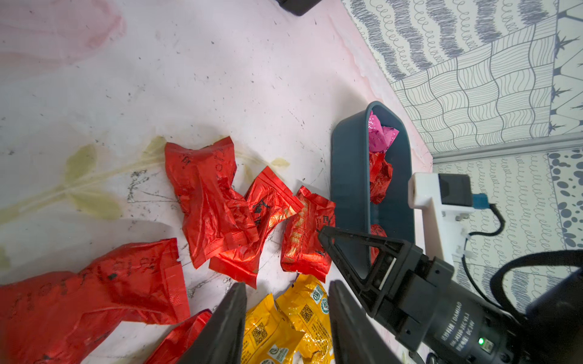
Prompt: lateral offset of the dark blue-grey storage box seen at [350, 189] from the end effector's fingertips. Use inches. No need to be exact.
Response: Right by 3 in.

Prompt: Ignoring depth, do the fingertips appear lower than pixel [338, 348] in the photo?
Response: No.

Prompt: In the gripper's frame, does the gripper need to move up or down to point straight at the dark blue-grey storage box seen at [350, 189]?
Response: Down.

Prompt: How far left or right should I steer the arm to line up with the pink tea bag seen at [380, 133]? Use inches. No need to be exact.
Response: Right by 6 in.

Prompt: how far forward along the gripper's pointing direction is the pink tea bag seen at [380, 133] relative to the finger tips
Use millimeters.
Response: About 261 mm.

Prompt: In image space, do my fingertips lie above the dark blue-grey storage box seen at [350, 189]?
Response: No.

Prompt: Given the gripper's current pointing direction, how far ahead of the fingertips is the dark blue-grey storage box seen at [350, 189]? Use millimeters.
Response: About 176 mm.

